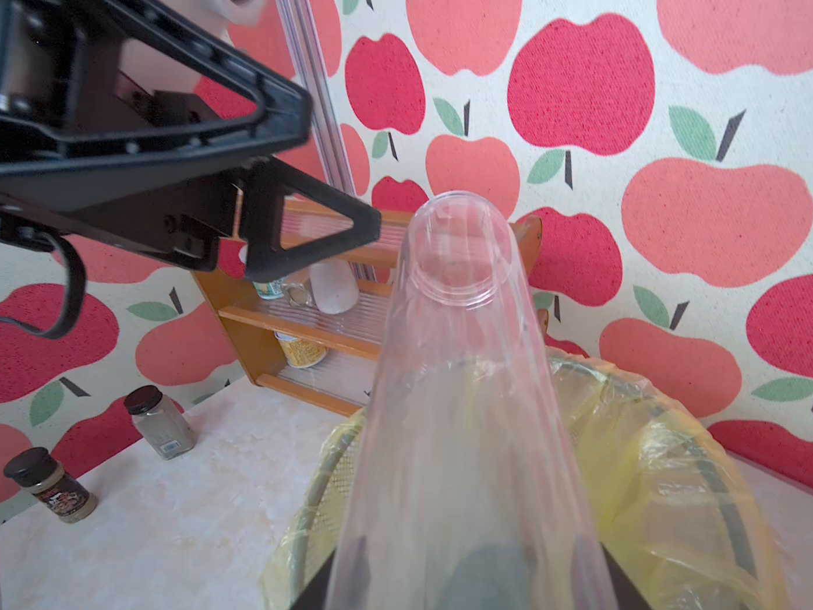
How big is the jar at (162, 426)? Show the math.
Real span: about 11.0 cm
Opposite edges: (136, 389), (181, 453)
Span in pixels = sqrt((181 - 136)^2 + (453 - 389)^2) = 78 px
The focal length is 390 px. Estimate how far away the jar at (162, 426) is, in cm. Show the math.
Depth = focal length * real span / span in pixels = 390 * 11.0 / 78 = 55.0 cm
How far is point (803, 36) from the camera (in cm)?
34.2
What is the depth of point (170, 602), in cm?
44.9
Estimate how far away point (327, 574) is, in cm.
7.8
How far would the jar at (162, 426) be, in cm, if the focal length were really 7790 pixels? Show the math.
Depth = focal length * real span / span in pixels = 7790 * 11.0 / 78 = 1098.6 cm
